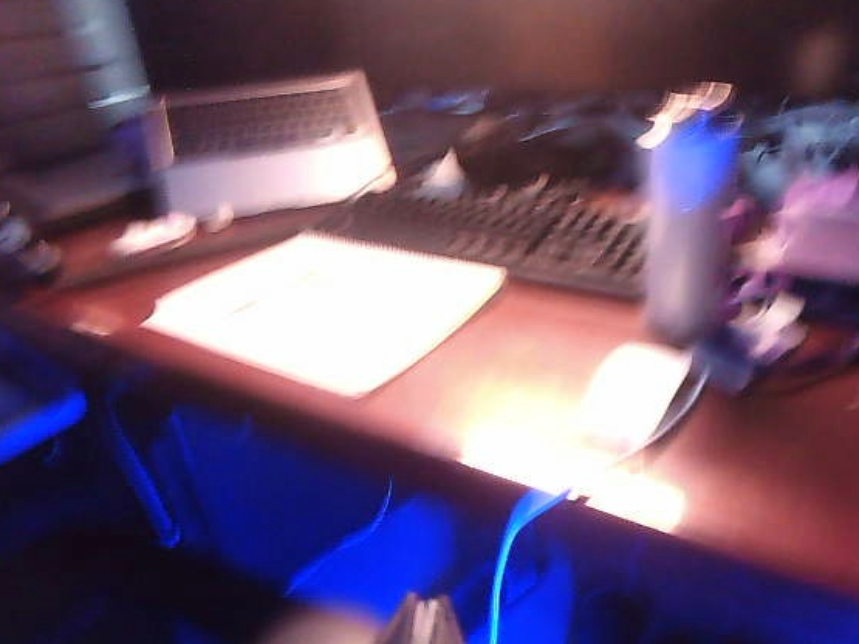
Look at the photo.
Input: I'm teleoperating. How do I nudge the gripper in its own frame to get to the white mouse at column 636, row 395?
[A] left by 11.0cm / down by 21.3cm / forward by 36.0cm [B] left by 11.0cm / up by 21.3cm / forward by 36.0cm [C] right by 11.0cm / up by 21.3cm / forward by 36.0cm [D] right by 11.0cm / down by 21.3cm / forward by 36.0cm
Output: [D]
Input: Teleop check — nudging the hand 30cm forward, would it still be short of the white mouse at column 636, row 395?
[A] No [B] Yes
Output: [B]
